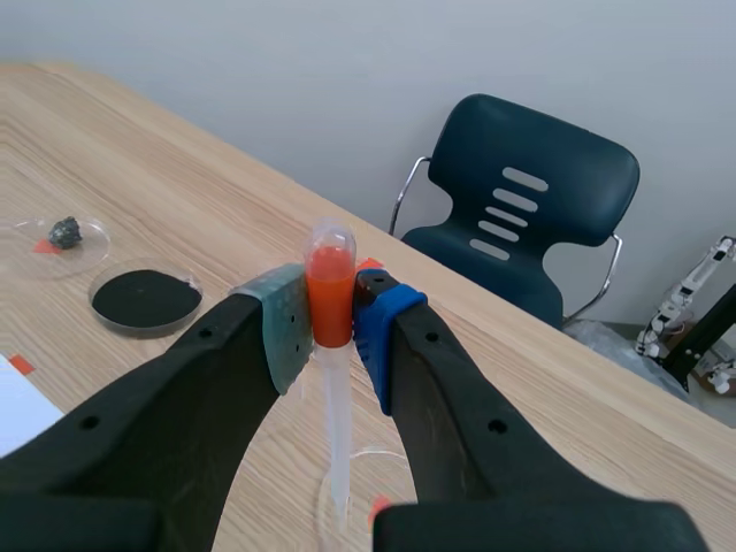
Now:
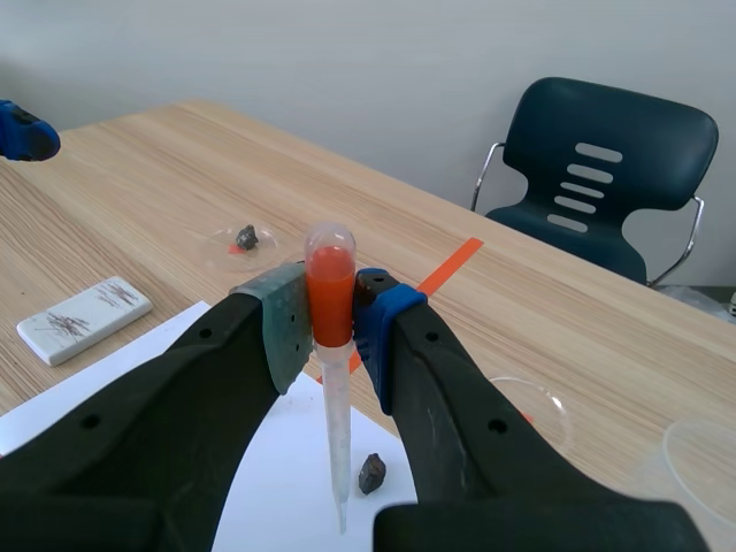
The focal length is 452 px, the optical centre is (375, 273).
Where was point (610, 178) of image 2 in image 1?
[534, 207]
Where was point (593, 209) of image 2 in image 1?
[516, 238]
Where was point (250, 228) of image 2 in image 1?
[70, 220]
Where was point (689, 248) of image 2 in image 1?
[605, 287]
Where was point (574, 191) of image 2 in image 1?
[498, 217]
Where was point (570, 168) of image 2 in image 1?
[496, 192]
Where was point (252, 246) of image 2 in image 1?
[72, 245]
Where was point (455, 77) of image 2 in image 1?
[385, 82]
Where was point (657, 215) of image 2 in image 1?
[577, 250]
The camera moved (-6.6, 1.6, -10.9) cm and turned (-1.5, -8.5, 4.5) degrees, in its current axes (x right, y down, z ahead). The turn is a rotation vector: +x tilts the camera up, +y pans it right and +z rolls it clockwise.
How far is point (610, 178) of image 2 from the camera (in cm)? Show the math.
Match in image 1: (534, 207)
Lens distortion: small
With the camera's turn undone = (534, 207) rotated by (1.5, 8.5, -4.5) degrees = (608, 174)
Parallax in y = 174 - 178 = -4 px, too small to triangulate
Depth ~ 109.9 cm
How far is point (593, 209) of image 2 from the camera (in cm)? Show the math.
Match in image 1: (516, 238)
Lens distortion: small
With the camera's turn undone = (516, 238) rotated by (1.5, 8.5, -4.5) degrees = (590, 209)
Parallax in x = 590 - 593 = -3 px, too small to triangulate
Depth ~ 118.2 cm
